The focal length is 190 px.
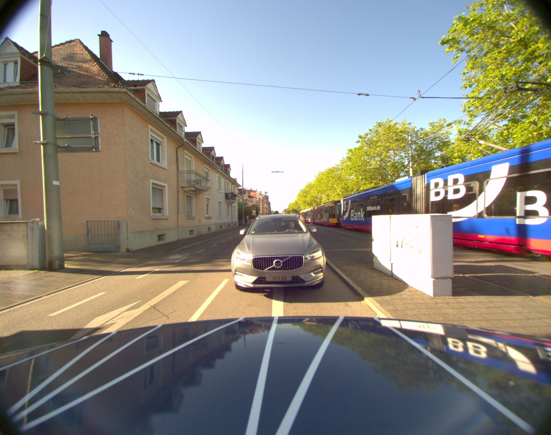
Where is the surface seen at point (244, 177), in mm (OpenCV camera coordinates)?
(-6127, -8107, 37447)

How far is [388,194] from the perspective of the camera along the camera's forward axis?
11.6 meters

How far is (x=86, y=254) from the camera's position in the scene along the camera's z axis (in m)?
8.91

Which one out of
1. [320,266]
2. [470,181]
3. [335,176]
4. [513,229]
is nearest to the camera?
[320,266]

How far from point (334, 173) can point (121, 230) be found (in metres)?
39.6

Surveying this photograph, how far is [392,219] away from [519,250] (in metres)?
5.48

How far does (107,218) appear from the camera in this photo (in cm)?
925

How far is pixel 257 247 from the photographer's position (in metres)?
4.09

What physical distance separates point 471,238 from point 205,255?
1065cm

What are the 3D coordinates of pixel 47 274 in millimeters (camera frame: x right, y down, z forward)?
(-6825, 1625, 5772)

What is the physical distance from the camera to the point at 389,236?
4357mm

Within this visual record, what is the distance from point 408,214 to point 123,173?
14120 mm

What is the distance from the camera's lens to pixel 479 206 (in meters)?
8.50

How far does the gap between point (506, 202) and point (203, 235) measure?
1859cm

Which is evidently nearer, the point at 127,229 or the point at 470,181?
the point at 470,181

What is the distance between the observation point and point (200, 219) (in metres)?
18.0

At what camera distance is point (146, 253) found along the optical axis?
9.58m

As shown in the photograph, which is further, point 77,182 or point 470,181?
point 77,182

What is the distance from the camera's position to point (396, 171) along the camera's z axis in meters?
29.0

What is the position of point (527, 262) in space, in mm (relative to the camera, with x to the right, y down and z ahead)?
(7326, 1246, 5649)

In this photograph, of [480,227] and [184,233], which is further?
[184,233]

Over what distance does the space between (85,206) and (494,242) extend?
1633cm

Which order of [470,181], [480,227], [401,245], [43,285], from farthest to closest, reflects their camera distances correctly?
1. [470,181]
2. [480,227]
3. [43,285]
4. [401,245]
